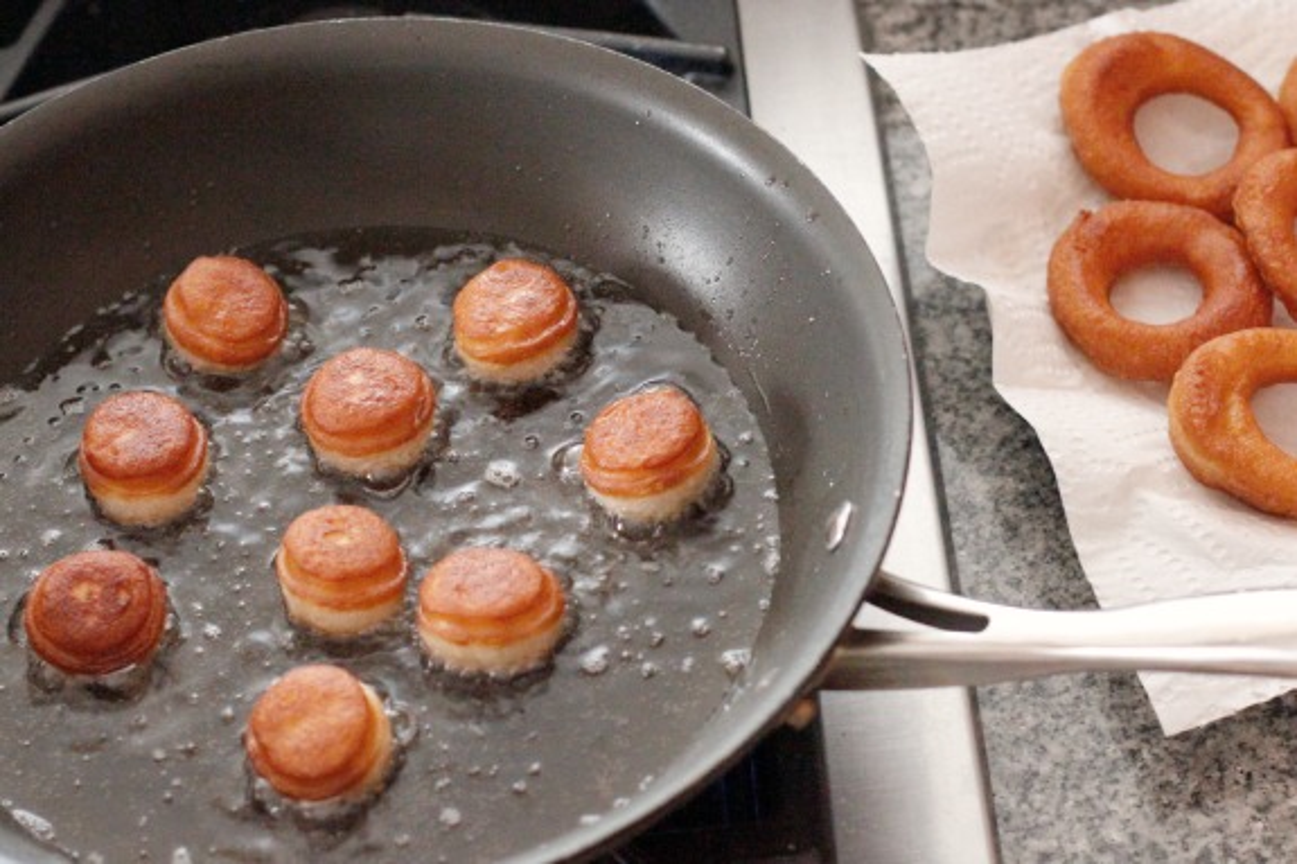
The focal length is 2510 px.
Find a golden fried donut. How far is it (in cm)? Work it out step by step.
Position in the image: (1144, 80)
Edge pixels: (1061, 89), (1286, 145)
Size in pixels = sqrt((1286 - 1061)^2 + (145 - 89)^2) = 232 px
Physical size: about 8.5 cm
Depth = focal length * physical size / size in pixels = 2510 * 8.5 / 232 = 92.0 cm
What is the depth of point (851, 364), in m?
0.77
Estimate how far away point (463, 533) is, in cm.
77.8
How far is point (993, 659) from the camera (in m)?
0.69
